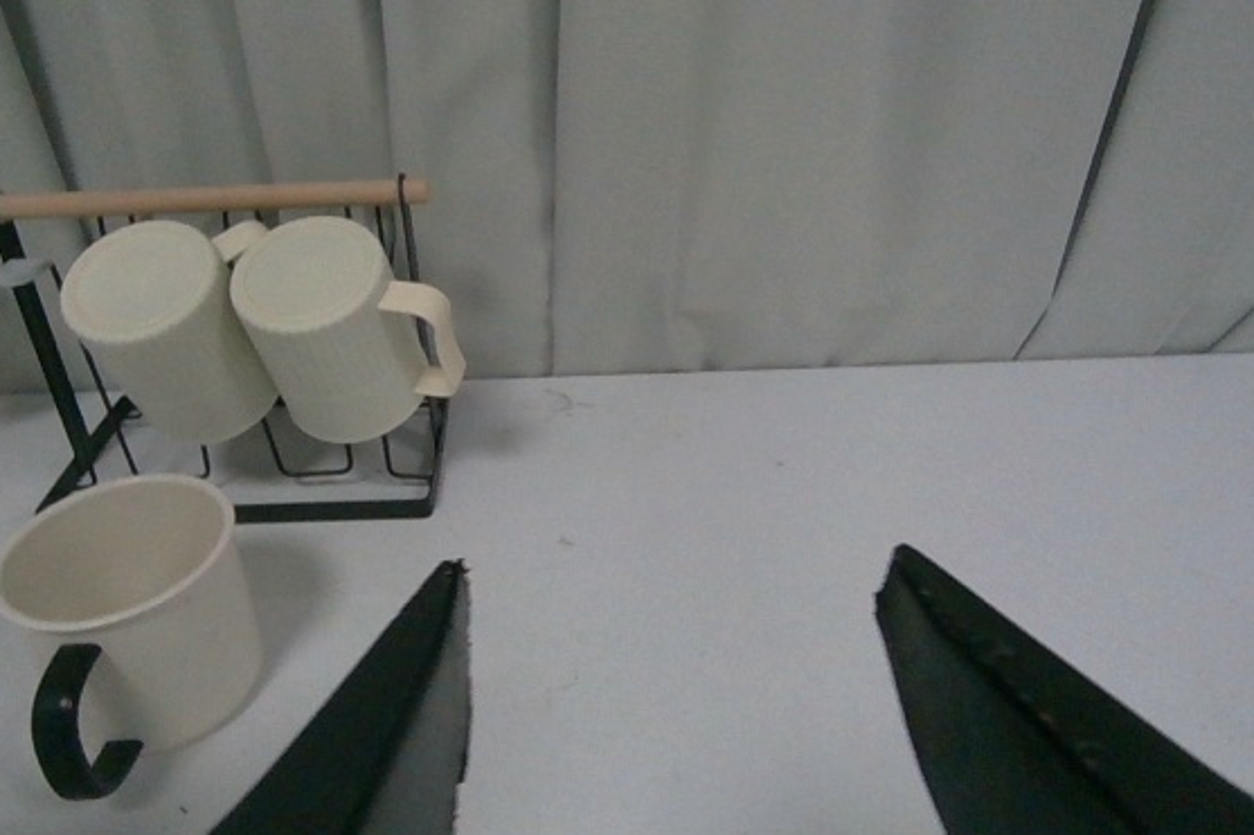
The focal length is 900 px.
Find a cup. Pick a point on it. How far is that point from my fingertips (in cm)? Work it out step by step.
Where the fingertips would meet: pixel (631, 572), depth ~ 10.0 cm
Cup: pixel (122, 584), depth ~ 41.3 cm
Forward = object depth - fingertip depth = 41.3 - 10.0 = 31.3 cm
Right of the fingertips ~ -21.1 cm
Down from the fingertips ~ 7.6 cm
Total distance = sqrt(forward**2 + right**2 + down**2) = sqrt(31.3**2 + (-21.1)**2 + 7.6**2) = 38.5 cm
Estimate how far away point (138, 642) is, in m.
0.334
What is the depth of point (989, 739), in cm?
7.7
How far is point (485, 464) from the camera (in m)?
0.552
